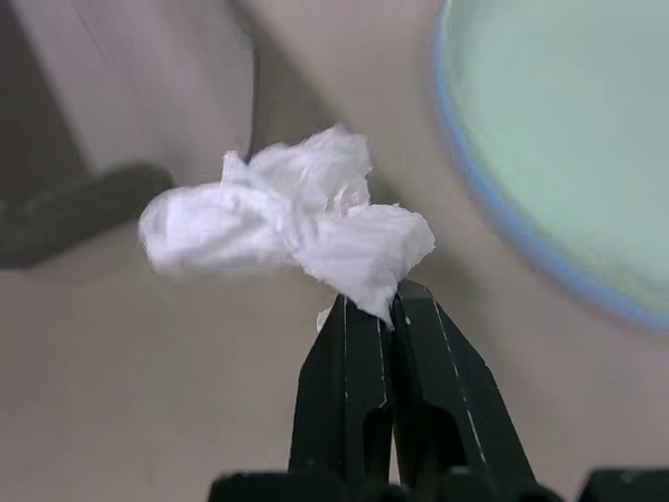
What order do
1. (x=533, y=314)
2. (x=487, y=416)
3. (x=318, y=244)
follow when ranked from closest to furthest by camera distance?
(x=487, y=416) → (x=318, y=244) → (x=533, y=314)

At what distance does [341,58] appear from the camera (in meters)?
0.174

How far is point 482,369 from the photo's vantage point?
0.217 ft

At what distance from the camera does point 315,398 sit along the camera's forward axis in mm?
62

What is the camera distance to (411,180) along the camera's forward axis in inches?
6.00

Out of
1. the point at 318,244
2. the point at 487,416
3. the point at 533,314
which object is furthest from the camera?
the point at 533,314

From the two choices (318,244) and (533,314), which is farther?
(533,314)

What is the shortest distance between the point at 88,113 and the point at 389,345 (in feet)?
0.472

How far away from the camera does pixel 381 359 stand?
2.60 inches

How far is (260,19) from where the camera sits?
0.567ft

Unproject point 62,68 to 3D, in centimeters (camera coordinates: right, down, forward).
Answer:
(-10.3, -7.0, 15.5)

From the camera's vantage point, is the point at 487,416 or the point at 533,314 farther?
the point at 533,314

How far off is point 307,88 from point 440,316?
124mm

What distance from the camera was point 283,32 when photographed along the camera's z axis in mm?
173

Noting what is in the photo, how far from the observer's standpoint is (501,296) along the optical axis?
14.0cm

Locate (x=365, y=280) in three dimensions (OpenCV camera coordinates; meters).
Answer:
(0.007, 0.006, 0.079)

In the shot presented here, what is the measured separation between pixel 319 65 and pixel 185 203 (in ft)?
0.342

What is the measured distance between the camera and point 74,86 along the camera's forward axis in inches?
6.05

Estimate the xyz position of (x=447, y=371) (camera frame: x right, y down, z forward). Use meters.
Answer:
(0.018, 0.019, 0.065)

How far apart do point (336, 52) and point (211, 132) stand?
0.065m

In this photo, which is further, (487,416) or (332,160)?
(332,160)
